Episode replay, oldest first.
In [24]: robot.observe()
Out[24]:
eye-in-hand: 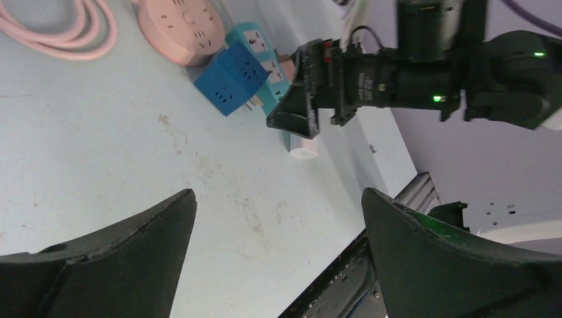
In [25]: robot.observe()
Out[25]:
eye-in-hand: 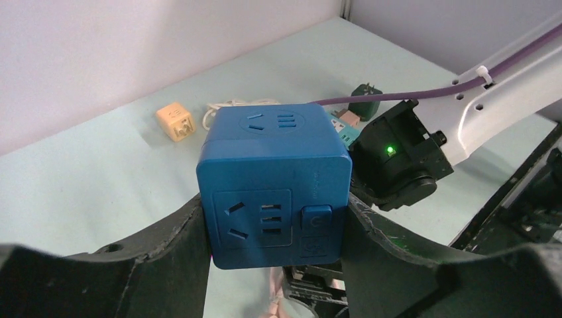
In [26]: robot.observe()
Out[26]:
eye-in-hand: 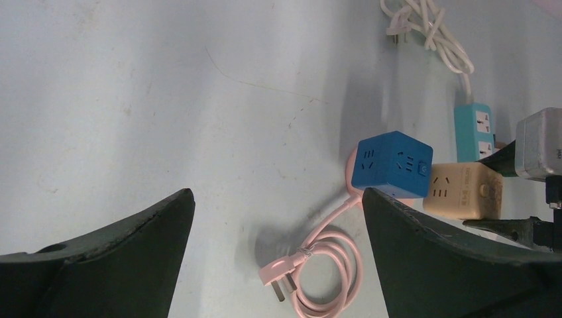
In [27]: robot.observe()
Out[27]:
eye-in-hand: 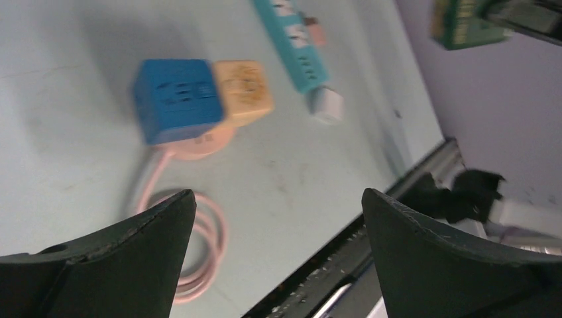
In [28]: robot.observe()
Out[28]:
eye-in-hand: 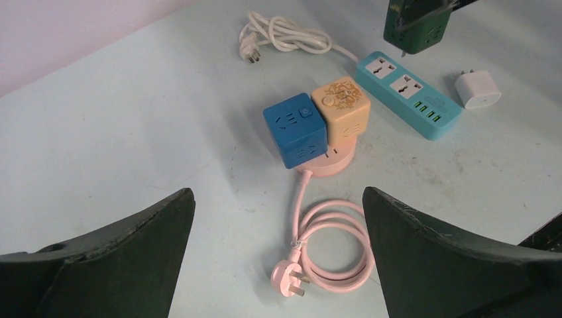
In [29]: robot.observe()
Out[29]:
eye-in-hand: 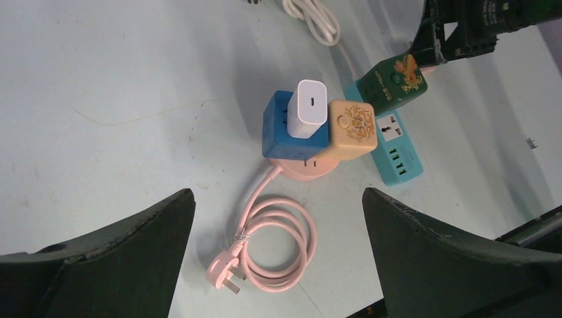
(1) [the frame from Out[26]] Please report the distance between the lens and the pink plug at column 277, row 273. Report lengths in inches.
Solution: Maybe 11.4 inches.
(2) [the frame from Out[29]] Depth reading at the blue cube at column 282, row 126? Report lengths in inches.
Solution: 11.3 inches, roughly.
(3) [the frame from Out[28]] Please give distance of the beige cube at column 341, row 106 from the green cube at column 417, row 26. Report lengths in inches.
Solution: Straight line: 4.9 inches.
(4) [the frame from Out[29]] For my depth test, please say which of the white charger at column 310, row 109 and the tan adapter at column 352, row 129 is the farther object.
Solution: That's the tan adapter.
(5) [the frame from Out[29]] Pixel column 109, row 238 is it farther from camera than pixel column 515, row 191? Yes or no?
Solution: no
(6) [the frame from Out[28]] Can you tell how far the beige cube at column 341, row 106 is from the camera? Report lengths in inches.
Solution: It's roughly 12.9 inches from the lens.
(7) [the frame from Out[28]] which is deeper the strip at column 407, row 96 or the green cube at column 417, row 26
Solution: The strip is the more distant one.
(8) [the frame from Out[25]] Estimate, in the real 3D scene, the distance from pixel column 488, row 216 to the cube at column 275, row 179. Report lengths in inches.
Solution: ~21.9 inches
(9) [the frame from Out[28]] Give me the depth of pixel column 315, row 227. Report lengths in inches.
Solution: About 13.5 inches from the camera.
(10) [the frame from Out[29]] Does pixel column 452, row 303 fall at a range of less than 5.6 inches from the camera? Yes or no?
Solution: yes
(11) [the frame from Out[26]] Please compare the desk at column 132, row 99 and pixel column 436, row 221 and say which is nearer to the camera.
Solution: Pixel column 436, row 221 is the nearer one.
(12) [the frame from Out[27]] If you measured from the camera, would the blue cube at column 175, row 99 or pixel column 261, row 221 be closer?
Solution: The blue cube at column 175, row 99 is nearer.
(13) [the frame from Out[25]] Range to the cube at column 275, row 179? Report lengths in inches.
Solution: I'd estimate 4.2 inches.
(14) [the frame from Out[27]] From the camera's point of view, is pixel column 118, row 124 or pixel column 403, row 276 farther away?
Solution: Pixel column 118, row 124, I'd say.
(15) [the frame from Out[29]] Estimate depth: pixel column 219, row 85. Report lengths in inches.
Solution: 14.6 inches, roughly.
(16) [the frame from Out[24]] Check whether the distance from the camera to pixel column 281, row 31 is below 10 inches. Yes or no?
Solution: no
